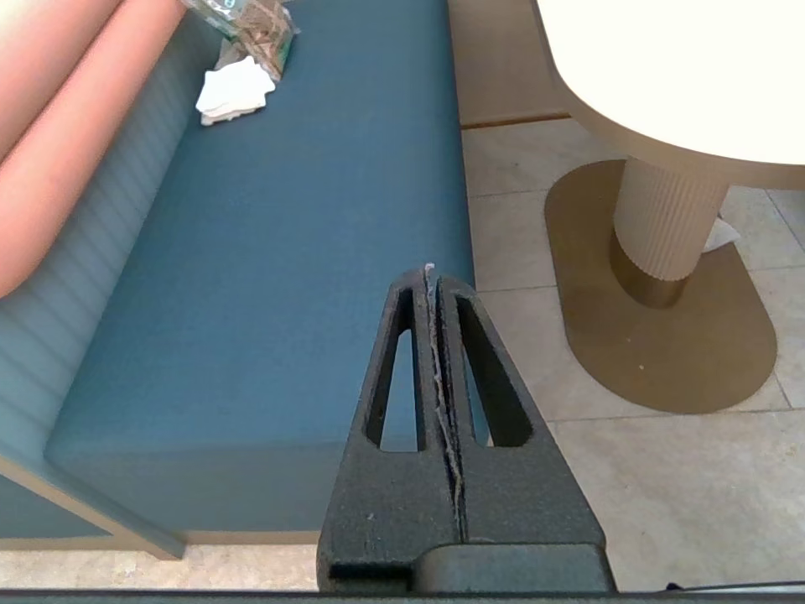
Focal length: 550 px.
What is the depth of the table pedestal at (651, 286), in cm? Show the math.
Real size ~ 38.9 cm
Endpoints: (561, 303), (745, 270)
Size in the image = sqrt((745 - 561)**2 + (303 - 270)**2) = 187 px
Distance from the camera = focal length * real size / size in the image = 550 * 38.9 / 187 = 114.4 cm
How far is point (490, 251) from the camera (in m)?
1.294
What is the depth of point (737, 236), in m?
1.196
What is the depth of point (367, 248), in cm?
77.5
